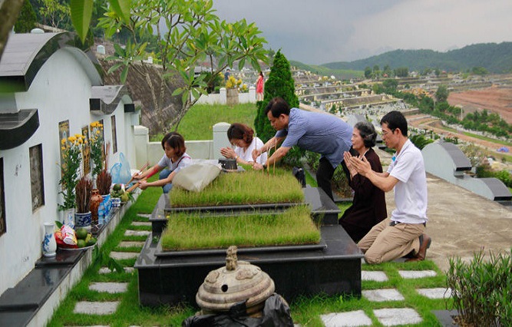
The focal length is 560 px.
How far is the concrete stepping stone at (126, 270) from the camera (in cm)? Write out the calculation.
Edges: (98, 270), (134, 270)
True span ≈ 38.7 cm
Span in pixels = 134 - 98 = 36 px
Distance = focal length × true span / span in pixels = 560 × 38.7 / 36 = 602.0 cm
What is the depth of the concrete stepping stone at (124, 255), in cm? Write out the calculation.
Edges: (109, 255), (137, 256)
True span ≈ 32.5 cm
Span in pixels = √((137 - 109)² + (256 - 255)²) = 28 px
Distance = focal length × true span / span in pixels = 560 × 32.5 / 28 = 650.0 cm
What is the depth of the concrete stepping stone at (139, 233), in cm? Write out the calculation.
Edges: (124, 232), (150, 233)
True span ≈ 35.0 cm
Span in pixels = √((150 - 124)² + (233 - 232)²) = 26 px
Distance = focal length × true span / span in pixels = 560 × 35.0 / 26 = 753.8 cm
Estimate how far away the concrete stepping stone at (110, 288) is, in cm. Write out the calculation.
Edges: (88, 287), (127, 287)
True span ≈ 38.2 cm
Span in pixels = 127 - 88 = 39 px
Distance = focal length × true span / span in pixels = 560 × 38.2 / 39 = 548.5 cm
